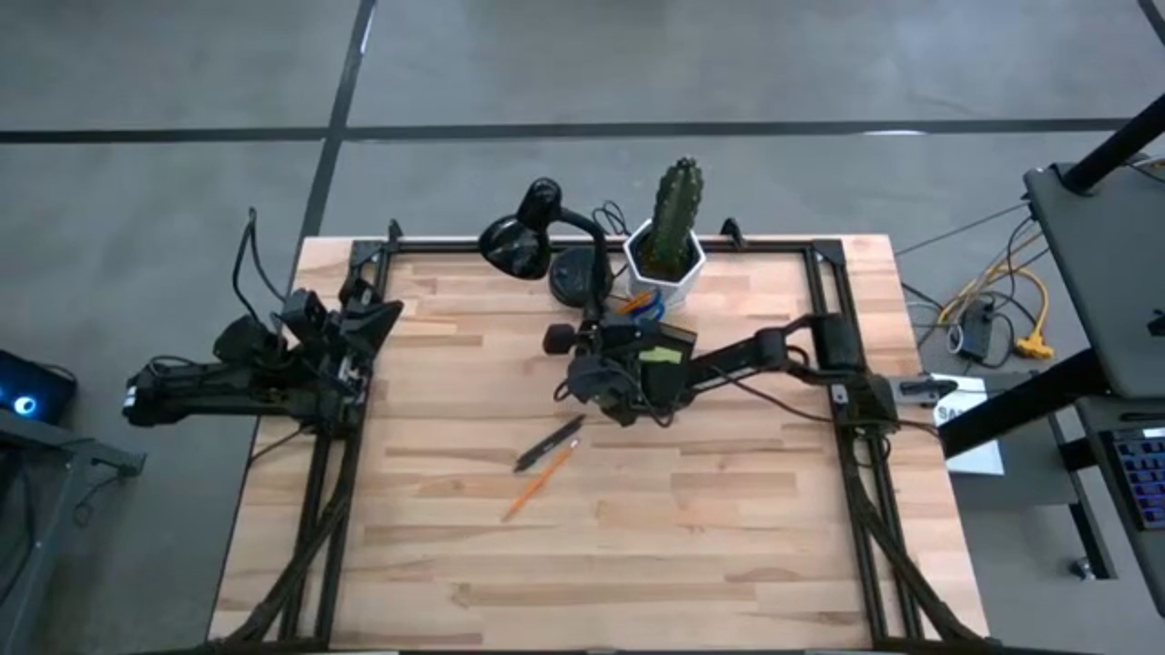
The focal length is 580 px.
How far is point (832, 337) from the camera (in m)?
0.709
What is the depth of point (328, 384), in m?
0.687
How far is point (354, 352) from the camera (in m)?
0.735
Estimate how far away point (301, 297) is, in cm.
72.4
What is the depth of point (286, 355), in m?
0.757
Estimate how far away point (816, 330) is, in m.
0.729
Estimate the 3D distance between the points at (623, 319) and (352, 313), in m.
0.372
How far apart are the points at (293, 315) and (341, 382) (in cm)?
10.3
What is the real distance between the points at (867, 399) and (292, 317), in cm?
79.5
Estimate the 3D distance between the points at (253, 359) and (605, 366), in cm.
44.3
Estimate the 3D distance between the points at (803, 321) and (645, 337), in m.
0.261
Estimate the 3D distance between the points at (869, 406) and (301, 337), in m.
0.809
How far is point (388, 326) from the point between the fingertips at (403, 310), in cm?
2.9
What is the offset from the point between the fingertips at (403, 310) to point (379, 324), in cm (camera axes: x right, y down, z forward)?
-2.9, 1.9, -0.3
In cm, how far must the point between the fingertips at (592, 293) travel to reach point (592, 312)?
4.7
